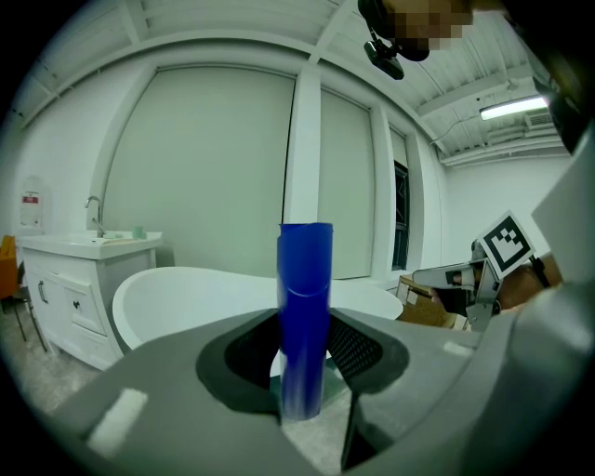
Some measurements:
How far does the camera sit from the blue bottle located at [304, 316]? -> ~3.5 inches.
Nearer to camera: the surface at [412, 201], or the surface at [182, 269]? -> The surface at [182, 269].
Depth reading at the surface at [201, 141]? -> ~30.2 inches.
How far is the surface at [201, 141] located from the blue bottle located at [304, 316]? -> ~49.5 inches.
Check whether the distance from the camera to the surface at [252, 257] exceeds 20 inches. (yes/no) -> Yes.
